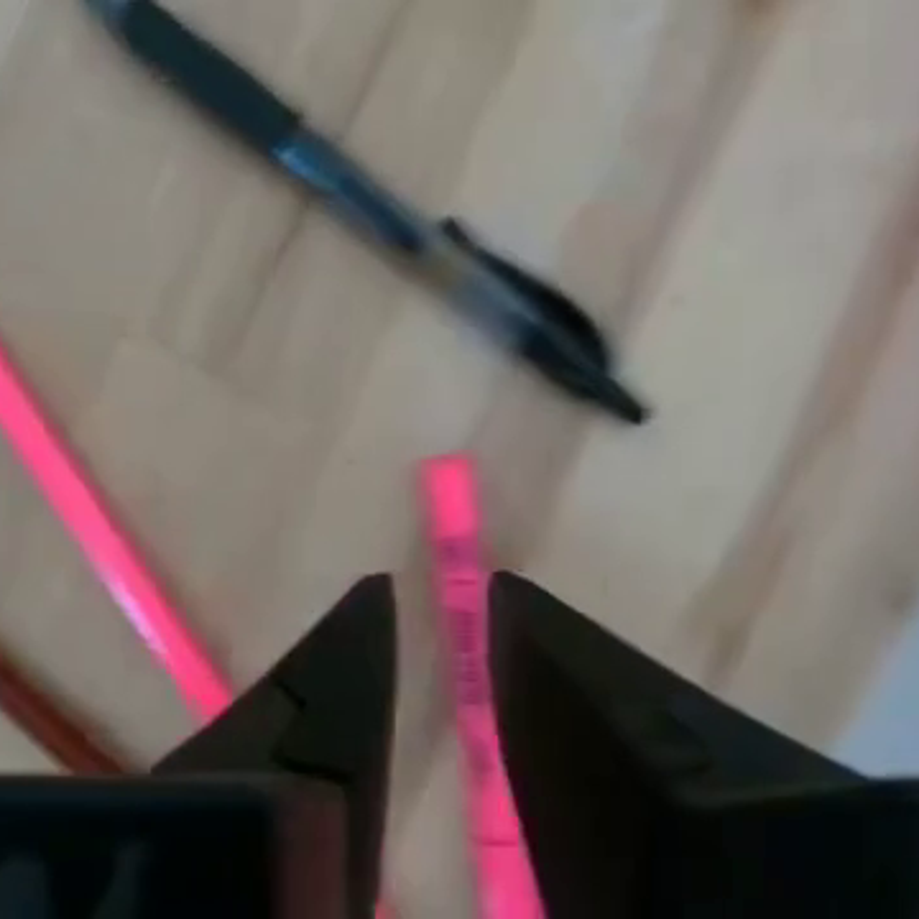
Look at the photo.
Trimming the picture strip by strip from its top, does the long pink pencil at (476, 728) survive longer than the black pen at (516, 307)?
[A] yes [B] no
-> [A]
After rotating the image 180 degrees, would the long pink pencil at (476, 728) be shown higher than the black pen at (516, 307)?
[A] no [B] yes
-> [B]
